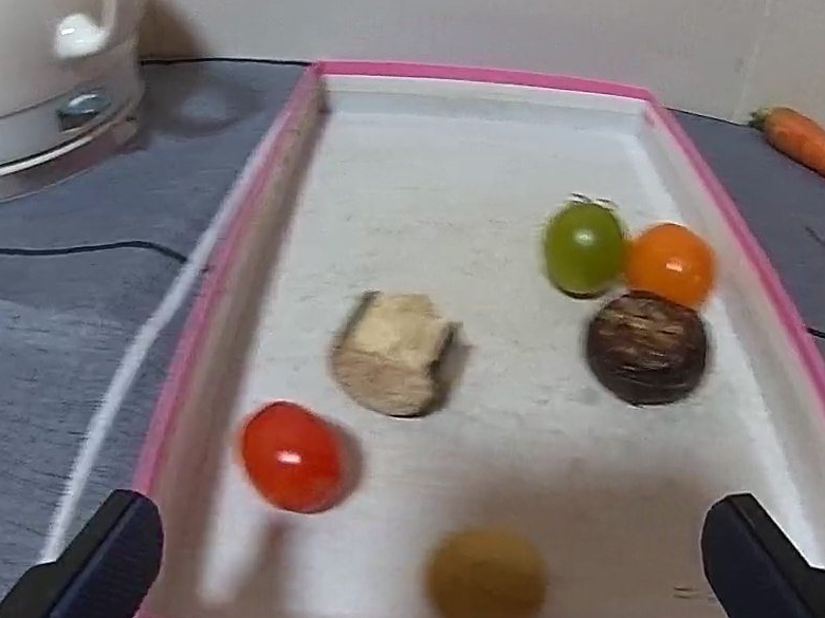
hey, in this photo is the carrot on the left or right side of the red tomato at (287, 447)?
Right
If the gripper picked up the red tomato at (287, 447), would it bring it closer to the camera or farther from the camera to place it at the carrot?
Farther
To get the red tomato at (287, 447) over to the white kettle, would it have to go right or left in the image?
Left
